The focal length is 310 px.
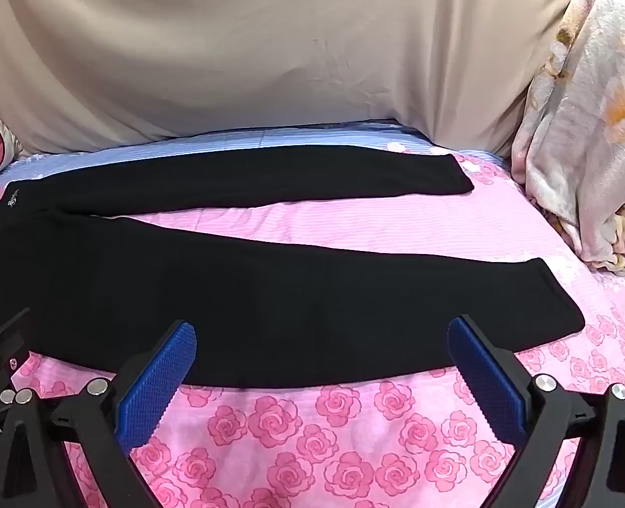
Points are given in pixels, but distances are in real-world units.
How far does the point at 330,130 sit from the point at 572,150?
0.461 meters

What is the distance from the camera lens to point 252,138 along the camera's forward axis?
21.24 inches

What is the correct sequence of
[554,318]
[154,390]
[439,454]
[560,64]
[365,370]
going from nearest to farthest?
[154,390]
[439,454]
[365,370]
[554,318]
[560,64]

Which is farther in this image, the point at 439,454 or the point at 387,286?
the point at 387,286

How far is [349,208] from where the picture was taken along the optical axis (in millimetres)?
398

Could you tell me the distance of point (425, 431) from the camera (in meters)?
0.187

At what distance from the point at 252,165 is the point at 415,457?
1.371ft

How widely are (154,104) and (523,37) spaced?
0.675 metres

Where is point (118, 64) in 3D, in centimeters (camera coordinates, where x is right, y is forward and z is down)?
(-32.0, 35.9, -29.7)

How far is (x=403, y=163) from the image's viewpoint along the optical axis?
476mm

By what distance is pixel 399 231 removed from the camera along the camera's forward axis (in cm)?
36.6

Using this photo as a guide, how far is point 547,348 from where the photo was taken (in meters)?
0.232

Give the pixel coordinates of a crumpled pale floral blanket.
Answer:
(614, 128)

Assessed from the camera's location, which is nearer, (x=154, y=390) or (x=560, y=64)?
(x=154, y=390)

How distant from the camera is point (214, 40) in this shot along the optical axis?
1.182ft

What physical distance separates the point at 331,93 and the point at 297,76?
0.067 meters

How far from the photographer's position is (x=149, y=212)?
14.74 inches

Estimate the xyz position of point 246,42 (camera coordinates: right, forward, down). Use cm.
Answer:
(-10.0, 37.1, -30.9)
